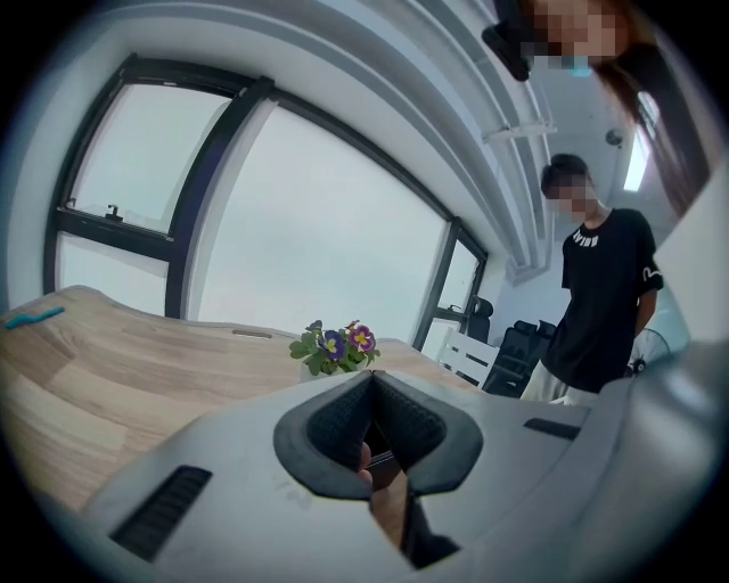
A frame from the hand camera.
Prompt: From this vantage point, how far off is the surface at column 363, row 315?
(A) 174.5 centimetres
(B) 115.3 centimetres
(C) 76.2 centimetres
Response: B

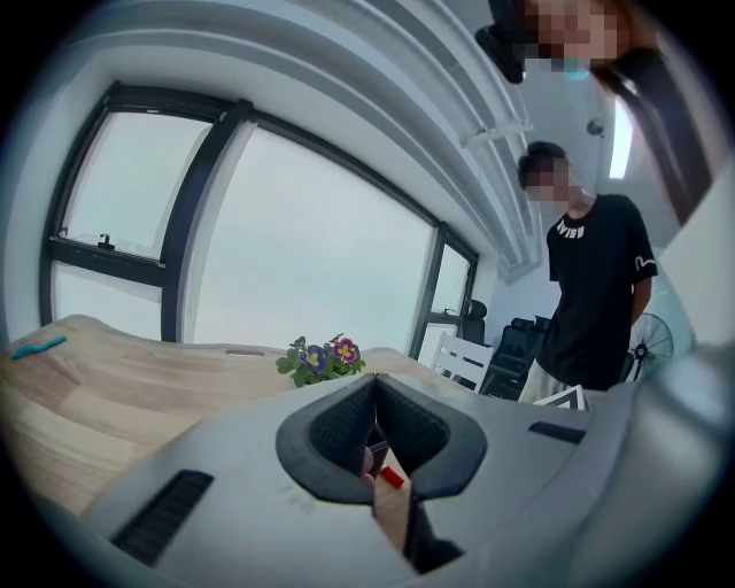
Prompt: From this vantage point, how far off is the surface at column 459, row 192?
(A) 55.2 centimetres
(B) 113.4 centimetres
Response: B

